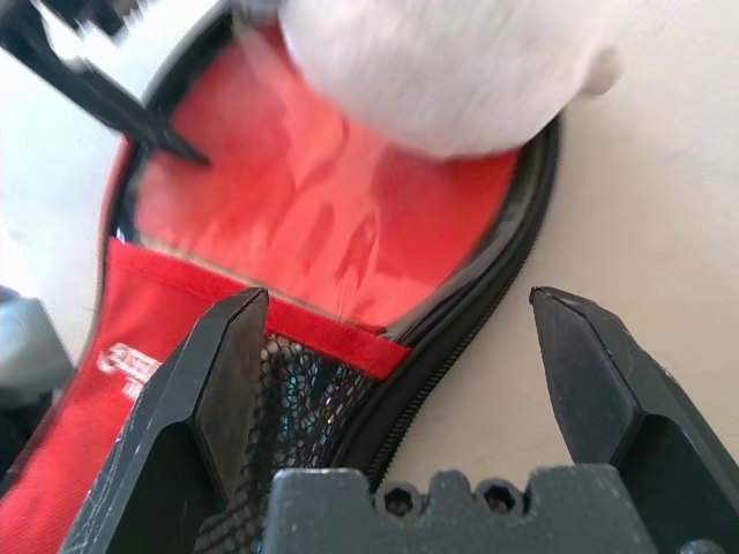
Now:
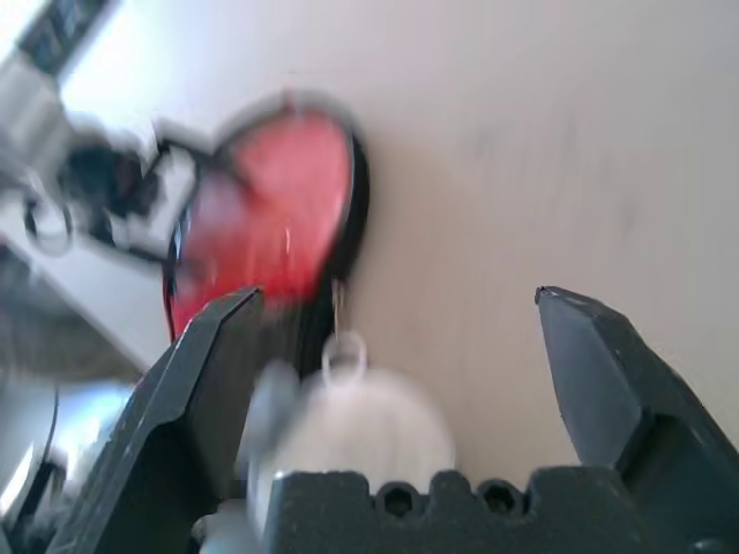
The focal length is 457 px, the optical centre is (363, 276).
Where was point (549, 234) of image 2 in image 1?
out of view
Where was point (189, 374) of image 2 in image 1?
on the gripper
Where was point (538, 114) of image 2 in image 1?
out of view
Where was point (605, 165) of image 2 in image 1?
out of view
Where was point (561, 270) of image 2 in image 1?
out of view
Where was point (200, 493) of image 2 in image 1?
on the gripper
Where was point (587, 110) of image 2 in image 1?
out of view
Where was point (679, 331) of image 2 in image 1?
out of view
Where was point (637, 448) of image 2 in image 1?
on the gripper
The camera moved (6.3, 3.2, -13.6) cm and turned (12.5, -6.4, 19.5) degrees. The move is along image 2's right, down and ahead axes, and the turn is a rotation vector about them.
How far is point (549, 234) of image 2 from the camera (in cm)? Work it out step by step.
Match in image 1: out of view, so can't triangulate
Estimated depth ≈ 24.0 cm
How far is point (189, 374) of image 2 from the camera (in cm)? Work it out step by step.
Match in image 1: it moves with the camera, so can't triangulate
Estimated depth ≈ 8.0 cm
